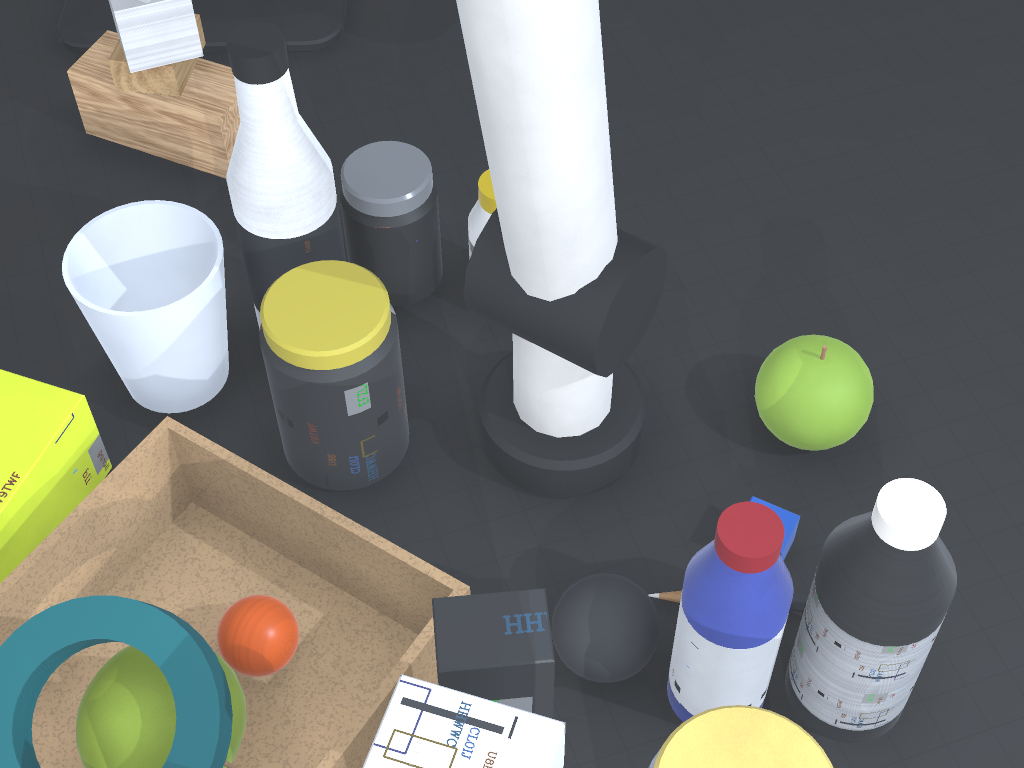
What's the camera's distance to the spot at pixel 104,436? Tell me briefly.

881mm from the camera.

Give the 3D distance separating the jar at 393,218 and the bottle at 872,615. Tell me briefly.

The distance is about 383mm.

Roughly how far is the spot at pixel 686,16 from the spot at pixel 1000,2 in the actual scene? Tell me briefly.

Looks like 248mm.

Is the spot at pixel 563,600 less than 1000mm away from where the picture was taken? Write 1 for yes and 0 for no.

1

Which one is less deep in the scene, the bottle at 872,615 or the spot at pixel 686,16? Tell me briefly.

That's the bottle at 872,615.

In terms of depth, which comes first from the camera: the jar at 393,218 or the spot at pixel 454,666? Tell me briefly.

The spot at pixel 454,666, I think.

